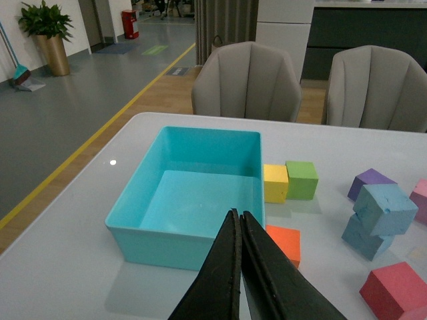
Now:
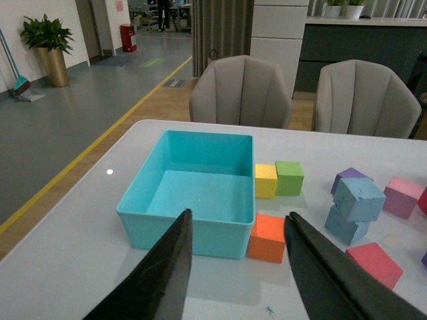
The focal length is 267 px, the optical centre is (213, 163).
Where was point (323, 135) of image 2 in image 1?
[338, 129]
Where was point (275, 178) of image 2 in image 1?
[286, 181]
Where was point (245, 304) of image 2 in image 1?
out of view
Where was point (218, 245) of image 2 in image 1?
hidden
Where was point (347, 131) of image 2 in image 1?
[361, 123]
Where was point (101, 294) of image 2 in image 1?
[89, 318]
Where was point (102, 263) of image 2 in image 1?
[92, 279]
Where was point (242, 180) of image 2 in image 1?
[249, 181]
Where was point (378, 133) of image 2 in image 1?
[396, 126]
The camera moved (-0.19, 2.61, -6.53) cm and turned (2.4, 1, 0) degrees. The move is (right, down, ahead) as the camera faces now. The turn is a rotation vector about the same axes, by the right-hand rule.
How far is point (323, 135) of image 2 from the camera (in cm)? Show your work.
Same point in image 1: (338, 129)
Lens distortion: small
Corrected for the turn = (338, 129) rotated by (-2.4, -1, 0) degrees = (332, 141)
Shift in x = 332 - 323 = 9 px, too small to triangulate
Depth ≈ 96.5 cm
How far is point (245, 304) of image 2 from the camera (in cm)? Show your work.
Same point in image 1: out of view, so can't triangulate
Depth ≈ 42.4 cm
